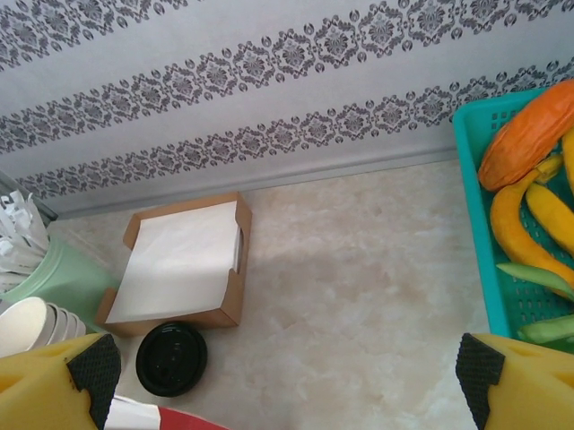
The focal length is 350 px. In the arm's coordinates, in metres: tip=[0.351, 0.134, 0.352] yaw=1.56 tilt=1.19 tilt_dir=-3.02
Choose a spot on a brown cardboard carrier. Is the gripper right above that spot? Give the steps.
Brown cardboard carrier: pixel (228, 315)
Spot straight below the gripper: below the picture
Gap right in the picture: about -0.186 m
Gap up in the picture: about 0.176 m
Picture right, in the arm's axes = (cos(yaw), sin(yaw)) = (cos(1.56), sin(1.56)) = (0.011, 1.000)
Picture up, in the arm's axes = (-sin(yaw), cos(yaw)) = (-1.000, 0.011)
Move = gap right * picture right + gap up * picture up = -0.186 * (0.011, 1.000) + 0.176 * (-1.000, 0.011) = (-0.178, -0.184) m
New position = tip + move = (0.351, 0.134) + (-0.178, -0.184) = (0.173, -0.050) m
Distance to move = sqrt((-0.178)^2 + (-0.184)^2) = 0.256 m
Lined up (within 0.02 m)? 0.256 >= 0.02, so no
